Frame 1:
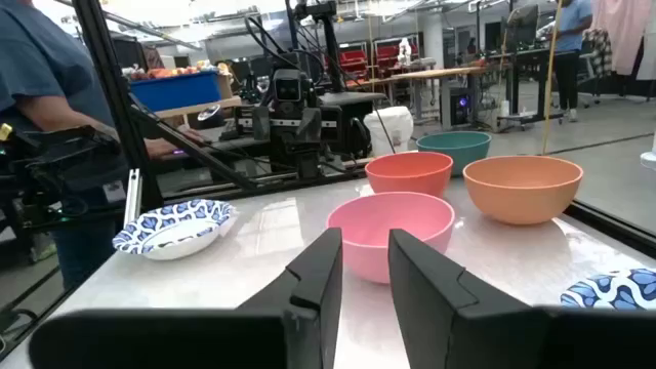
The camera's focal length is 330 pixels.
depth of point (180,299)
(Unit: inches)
16.0 inches

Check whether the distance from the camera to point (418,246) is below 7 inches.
yes

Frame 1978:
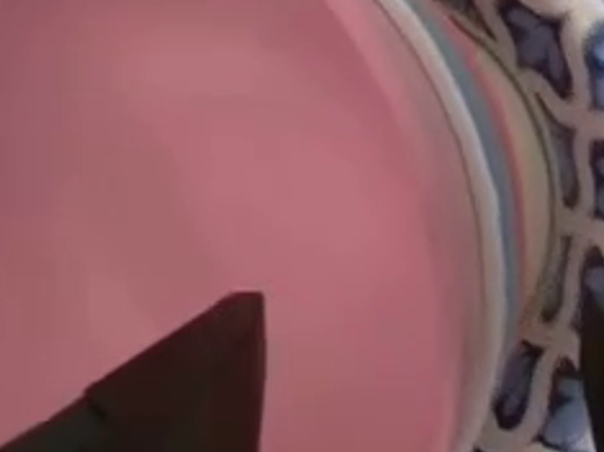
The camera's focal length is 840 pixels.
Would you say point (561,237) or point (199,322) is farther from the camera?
point (561,237)

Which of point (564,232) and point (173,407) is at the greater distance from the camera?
point (564,232)

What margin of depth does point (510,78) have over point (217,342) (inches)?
5.0 inches

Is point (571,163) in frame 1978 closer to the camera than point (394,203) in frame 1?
yes

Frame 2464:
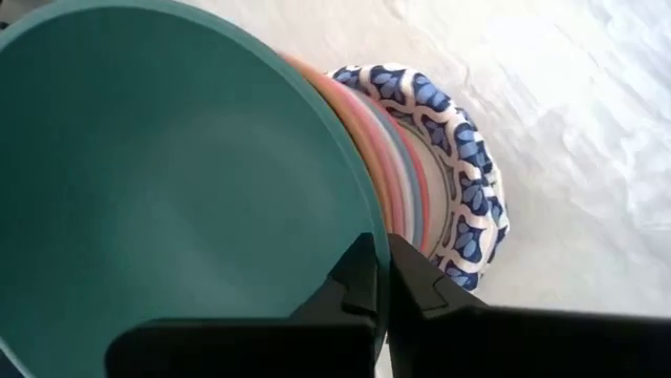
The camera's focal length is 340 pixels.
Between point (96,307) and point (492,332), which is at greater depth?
point (96,307)

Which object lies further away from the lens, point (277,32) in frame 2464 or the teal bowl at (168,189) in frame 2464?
point (277,32) in frame 2464

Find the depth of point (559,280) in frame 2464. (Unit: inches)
9.2 inches

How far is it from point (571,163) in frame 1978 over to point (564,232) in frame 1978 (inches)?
0.8 inches

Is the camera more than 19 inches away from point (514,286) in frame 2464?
no

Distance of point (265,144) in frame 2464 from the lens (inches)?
4.9 inches

